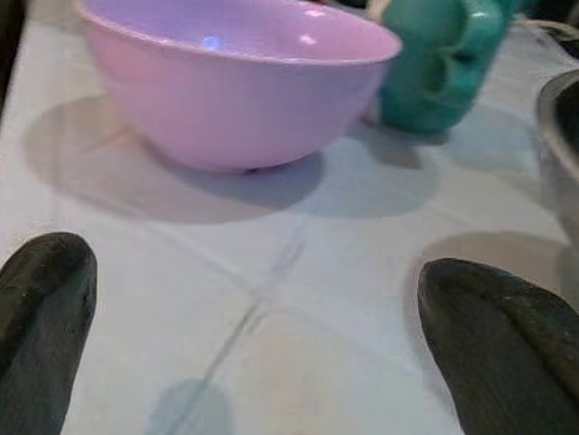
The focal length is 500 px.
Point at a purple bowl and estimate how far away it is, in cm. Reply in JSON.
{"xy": [236, 68], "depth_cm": 17.1}
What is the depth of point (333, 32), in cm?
26.8
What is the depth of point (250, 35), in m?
0.287
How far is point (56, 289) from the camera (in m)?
0.077
